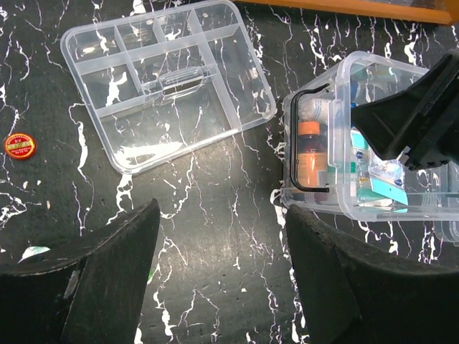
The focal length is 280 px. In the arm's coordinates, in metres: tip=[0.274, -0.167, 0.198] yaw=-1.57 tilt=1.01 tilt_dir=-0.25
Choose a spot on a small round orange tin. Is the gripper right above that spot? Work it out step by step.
Small round orange tin: pixel (19, 146)
Where the gripper would land: (165, 204)
Offset right in the image ≈ -0.142 m
Offset up in the image ≈ 0.055 m
Image right, in the arm's axes = (cos(yaw), sin(yaw)) = (cos(-1.57), sin(-1.57)) = (0.001, -1.000)
Image up, in the arm's axes = (-sin(yaw), cos(yaw)) = (1.000, 0.001)
Move = offset right × image right + offset up × image up = -0.142 × (0.001, -1.000) + 0.055 × (1.000, 0.001) = (0.055, 0.142) m
Target = tip + move = (0.274, -0.167) + (0.055, 0.142) = (0.329, -0.025) m
Distance to move = √(0.055² + 0.142²) = 0.152 m
Lined up (within 0.02 m)? 0.152 ≥ 0.02, so no
